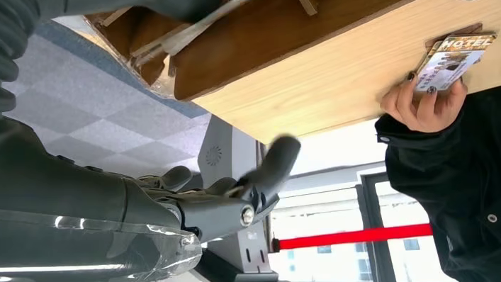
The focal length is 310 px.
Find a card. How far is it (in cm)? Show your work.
Pixel: (453, 54)
Endpoints: (416, 89), (476, 34)
Size in the image = √((476 - 416)² + (89 - 34)²) = 81 px
Physical size ≈ 10.0 cm
Distance from the camera = focal length × physical size / size in the image = 310 × 10.0 / 81 = 38.3 cm
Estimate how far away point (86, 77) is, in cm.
186.3
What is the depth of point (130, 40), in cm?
18.9
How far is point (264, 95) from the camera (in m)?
0.46
